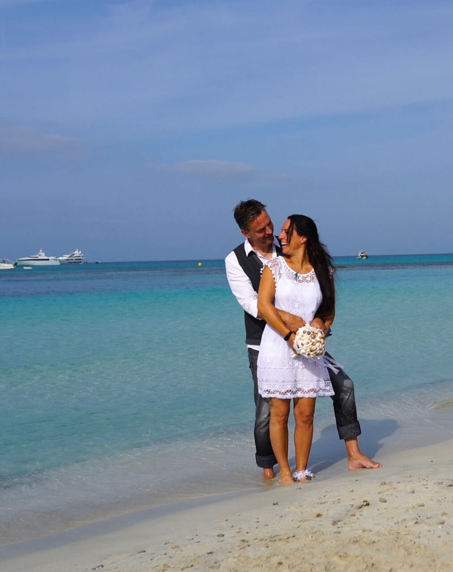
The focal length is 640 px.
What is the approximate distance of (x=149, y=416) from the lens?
266 inches

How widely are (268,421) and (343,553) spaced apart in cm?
181

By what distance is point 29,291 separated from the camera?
33.9 m

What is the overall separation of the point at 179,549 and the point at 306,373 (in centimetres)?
150

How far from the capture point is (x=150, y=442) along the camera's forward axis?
582cm

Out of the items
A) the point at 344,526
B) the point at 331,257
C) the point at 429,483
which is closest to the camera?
the point at 344,526

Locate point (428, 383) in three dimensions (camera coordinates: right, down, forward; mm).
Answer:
(2600, 1250, 8203)

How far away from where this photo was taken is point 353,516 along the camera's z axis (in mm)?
3100

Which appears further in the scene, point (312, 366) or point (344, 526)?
point (312, 366)

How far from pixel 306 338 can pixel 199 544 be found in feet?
4.54

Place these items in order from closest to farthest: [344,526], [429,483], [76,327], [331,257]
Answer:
[344,526] → [429,483] → [331,257] → [76,327]

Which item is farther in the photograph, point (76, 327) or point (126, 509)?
point (76, 327)

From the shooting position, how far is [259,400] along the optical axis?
4445 mm

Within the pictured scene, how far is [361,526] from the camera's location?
2928mm

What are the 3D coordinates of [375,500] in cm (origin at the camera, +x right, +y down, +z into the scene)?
(78, 113, 334)

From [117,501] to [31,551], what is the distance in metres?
0.95

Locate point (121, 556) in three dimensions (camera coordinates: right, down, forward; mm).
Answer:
(-507, 1308, 3086)

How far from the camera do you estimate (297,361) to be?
161 inches

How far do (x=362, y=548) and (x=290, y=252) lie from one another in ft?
6.43

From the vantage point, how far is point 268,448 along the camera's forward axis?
4523 millimetres

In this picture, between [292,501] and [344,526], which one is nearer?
[344,526]

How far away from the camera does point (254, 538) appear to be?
297 centimetres

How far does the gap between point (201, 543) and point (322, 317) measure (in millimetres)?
1716
